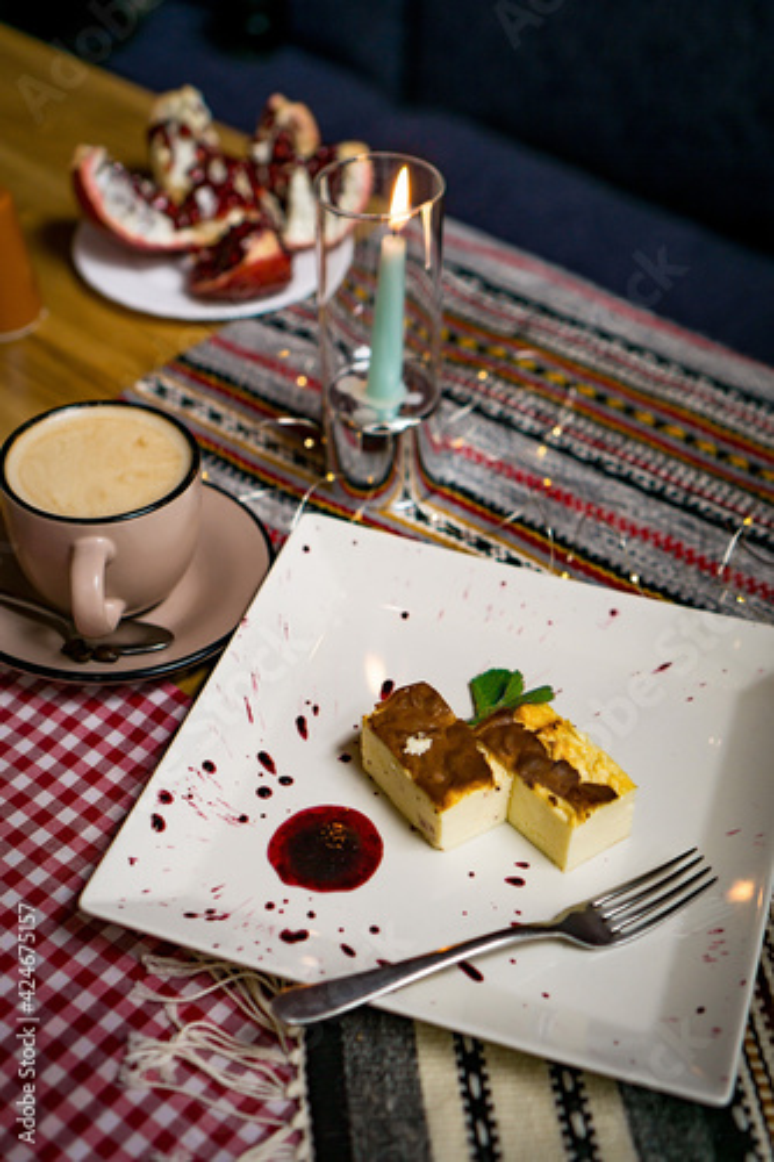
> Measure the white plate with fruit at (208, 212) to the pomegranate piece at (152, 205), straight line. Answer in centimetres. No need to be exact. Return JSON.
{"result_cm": 3}
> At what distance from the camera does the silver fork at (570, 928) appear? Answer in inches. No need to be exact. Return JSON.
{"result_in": 29}
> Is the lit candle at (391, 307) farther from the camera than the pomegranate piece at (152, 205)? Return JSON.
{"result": false}
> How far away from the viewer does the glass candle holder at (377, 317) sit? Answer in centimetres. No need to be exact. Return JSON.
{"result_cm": 90}
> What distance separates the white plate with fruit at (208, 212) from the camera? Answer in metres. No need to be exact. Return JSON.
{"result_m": 1.06}
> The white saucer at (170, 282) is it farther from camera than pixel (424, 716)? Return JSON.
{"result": true}
